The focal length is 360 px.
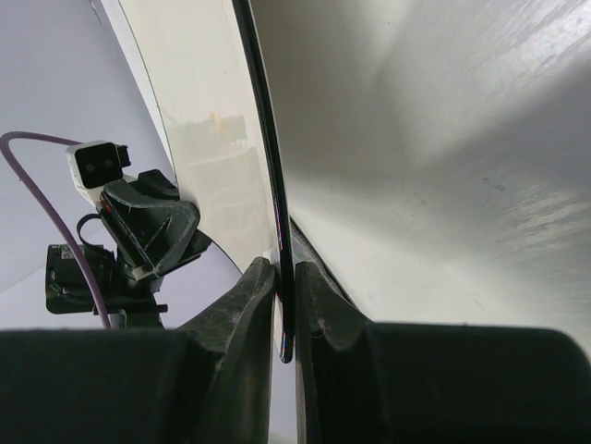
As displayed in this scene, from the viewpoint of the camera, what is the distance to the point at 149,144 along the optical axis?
0.816 meters

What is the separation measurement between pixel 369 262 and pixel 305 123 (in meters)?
0.086

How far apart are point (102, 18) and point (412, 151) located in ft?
1.711

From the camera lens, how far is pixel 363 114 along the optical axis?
0.132 metres

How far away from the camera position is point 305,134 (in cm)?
18.1

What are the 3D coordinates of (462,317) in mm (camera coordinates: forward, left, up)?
(157, -74, -43)

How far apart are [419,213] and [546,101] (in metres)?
0.066

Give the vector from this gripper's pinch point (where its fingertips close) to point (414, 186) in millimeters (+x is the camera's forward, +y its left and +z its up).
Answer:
(-17, -47, 31)

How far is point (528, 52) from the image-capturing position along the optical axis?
7.4 cm

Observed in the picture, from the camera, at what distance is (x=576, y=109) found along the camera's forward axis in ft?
0.240

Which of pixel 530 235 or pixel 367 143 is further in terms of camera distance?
pixel 367 143

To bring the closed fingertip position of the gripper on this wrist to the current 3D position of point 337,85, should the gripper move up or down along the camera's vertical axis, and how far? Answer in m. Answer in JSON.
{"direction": "up", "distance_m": 0.068}

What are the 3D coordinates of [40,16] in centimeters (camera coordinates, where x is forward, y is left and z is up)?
(43.0, 30.3, 24.3)

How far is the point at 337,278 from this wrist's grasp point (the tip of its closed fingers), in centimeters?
13.6

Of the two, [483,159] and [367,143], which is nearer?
[483,159]

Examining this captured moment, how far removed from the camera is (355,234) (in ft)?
0.659

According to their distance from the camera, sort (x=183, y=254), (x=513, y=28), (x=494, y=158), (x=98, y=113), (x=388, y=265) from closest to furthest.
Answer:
1. (x=513, y=28)
2. (x=494, y=158)
3. (x=388, y=265)
4. (x=183, y=254)
5. (x=98, y=113)

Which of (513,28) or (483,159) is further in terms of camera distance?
(483,159)

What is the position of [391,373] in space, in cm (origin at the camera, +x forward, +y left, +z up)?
(3.1, -0.8, -1.3)

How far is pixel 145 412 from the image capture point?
29 mm

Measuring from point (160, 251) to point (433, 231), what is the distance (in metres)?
0.254

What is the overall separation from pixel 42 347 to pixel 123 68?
2.134 ft

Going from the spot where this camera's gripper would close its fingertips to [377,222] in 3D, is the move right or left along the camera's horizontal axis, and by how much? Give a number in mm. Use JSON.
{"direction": "right", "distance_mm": 42}

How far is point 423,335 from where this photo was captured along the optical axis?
33 millimetres

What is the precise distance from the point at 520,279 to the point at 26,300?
1171mm

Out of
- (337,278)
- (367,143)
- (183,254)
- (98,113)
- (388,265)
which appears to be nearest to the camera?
(367,143)

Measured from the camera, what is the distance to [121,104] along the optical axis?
0.645 meters
